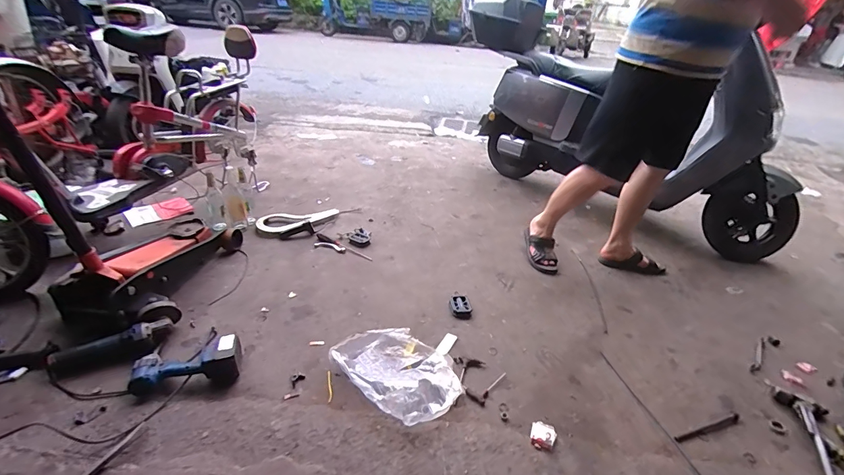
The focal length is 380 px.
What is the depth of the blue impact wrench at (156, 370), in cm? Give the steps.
Opposite edges: (131, 370), (242, 356)
True span across the line of sight ≈ 29.0 cm
Span in the image = sqrt((242 - 131)^2 + (370 - 356)^2) = 112 px
Distance from the camera = focal length * true span / span in the image = 380 * 29.0 / 112 = 98.4 cm
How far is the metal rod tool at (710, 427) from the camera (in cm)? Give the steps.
Opposite edges: (675, 441), (739, 415)
True span across the line of sight ≈ 17.5 cm
Span in the image = sqrt((739 - 675)^2 + (441 - 415)^2) = 69 px
Distance from the camera = focal length * true span / span in the image = 380 * 17.5 / 69 = 96.4 cm
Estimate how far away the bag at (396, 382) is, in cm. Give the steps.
Opposite edges: (350, 336), (447, 412)
True span across the line of sight ≈ 33.0 cm
Span in the image = sqrt((447 - 350)^2 + (412 - 336)^2) = 123 px
Distance from the camera = focal length * true span / span in the image = 380 * 33.0 / 123 = 102.0 cm
